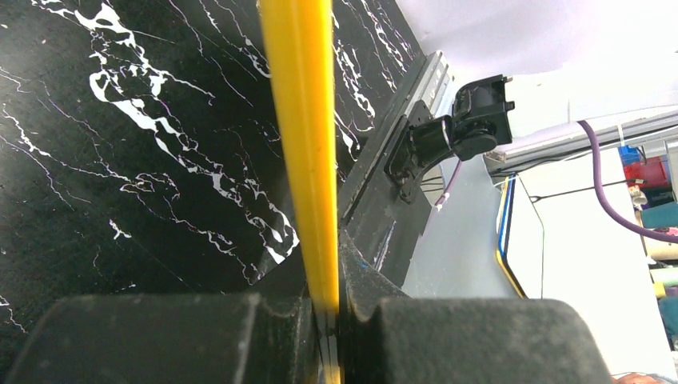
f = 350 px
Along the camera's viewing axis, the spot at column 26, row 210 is nineteen centimetres out.
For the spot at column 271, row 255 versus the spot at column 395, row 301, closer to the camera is the spot at column 395, row 301.
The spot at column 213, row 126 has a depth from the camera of twenty-nine centimetres.
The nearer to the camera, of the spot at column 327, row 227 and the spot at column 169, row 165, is the spot at column 327, row 227.
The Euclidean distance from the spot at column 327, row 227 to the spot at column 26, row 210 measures twenty-one centimetres.
